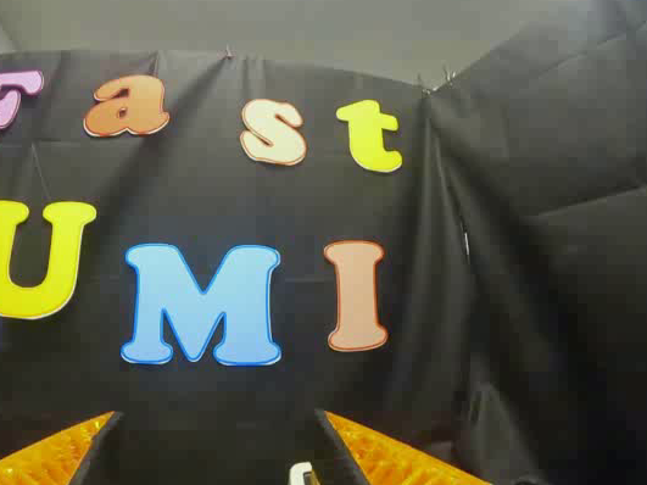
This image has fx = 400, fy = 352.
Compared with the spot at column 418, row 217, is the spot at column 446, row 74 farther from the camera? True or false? true
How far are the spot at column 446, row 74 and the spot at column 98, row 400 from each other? Around 163.1 cm.
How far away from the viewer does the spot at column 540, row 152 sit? Estimated at 88.2 cm.
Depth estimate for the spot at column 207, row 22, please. 215.6 cm from the camera.
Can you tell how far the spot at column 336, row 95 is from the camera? The depth is 116.1 cm.
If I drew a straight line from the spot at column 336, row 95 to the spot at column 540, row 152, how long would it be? Approximately 64.1 cm.
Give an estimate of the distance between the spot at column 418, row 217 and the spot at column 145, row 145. ~76.1 cm
